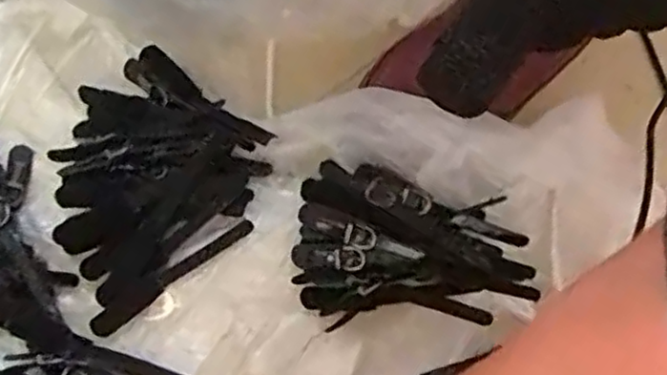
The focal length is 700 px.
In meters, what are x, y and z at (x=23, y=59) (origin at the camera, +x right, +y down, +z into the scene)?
(-0.244, -0.100, 0.549)

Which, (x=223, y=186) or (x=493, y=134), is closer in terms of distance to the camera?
(x=493, y=134)

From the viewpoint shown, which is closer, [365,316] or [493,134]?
[493,134]

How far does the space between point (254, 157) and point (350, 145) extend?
0.07m

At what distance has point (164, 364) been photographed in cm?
50.8

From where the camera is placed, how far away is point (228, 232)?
515 millimetres

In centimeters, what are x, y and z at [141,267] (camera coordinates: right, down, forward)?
(-13.8, 5.8, 50.4)

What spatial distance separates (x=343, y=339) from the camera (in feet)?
1.64

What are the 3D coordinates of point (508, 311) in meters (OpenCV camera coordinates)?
(0.126, 0.089, 0.507)

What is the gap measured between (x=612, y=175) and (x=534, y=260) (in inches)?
3.22

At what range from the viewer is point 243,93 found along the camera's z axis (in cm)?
55.4

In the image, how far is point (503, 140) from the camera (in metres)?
0.43

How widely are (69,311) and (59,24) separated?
0.23 m

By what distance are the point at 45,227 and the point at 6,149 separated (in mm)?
75

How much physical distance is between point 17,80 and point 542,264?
42.3 centimetres

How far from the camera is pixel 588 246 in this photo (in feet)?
1.57

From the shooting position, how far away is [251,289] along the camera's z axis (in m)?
0.52

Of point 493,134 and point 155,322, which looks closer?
point 493,134

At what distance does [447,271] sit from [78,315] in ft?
0.88

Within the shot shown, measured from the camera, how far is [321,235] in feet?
1.60

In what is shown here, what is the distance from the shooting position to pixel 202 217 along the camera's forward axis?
0.51 m
